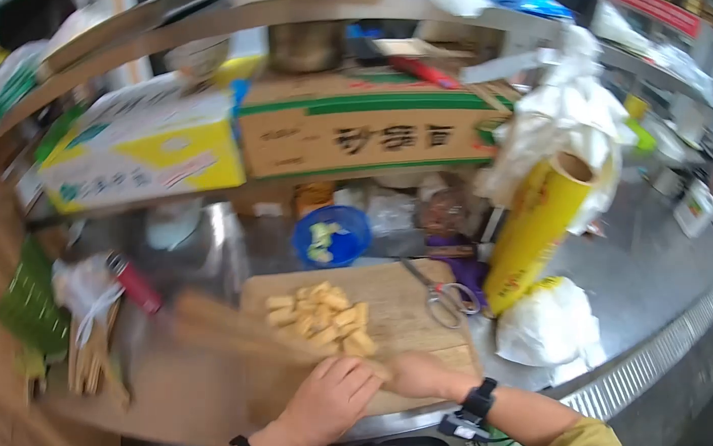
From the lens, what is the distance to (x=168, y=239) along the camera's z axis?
2.431 ft

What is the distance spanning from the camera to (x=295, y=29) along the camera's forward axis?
482 mm

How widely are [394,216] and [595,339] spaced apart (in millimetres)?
589

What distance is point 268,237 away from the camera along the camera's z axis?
2.865ft

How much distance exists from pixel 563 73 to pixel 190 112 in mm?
609

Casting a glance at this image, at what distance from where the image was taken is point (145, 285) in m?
0.656

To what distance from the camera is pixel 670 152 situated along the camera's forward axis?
0.694m

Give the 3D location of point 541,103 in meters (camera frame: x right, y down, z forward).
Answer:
(0.296, -0.198, 0.416)

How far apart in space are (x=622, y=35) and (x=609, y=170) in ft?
0.991

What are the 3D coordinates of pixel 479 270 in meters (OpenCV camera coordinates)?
(0.302, 0.118, 0.725)

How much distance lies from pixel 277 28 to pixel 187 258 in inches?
23.87

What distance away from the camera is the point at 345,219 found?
0.787 metres

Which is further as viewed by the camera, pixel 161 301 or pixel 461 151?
pixel 161 301

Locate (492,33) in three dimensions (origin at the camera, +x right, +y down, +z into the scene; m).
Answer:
(0.328, -0.485, 0.629)

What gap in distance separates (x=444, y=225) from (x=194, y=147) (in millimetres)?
584

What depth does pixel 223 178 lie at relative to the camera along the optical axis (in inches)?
19.18

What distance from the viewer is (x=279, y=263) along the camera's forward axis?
0.865 m

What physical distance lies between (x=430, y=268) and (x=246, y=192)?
0.525 meters

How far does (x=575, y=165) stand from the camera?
1.185 feet
